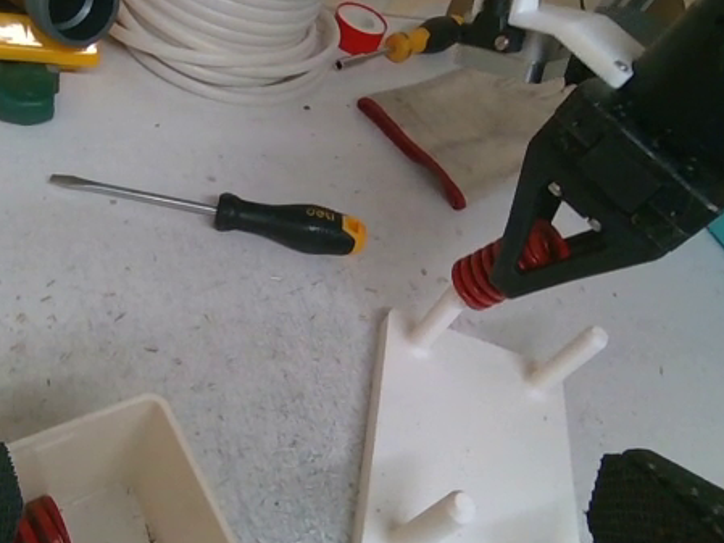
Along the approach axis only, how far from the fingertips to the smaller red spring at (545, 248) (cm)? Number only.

16

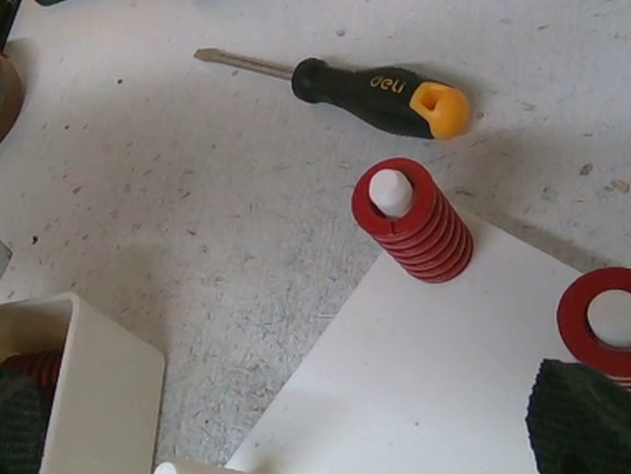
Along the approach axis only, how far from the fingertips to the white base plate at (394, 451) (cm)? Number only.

10

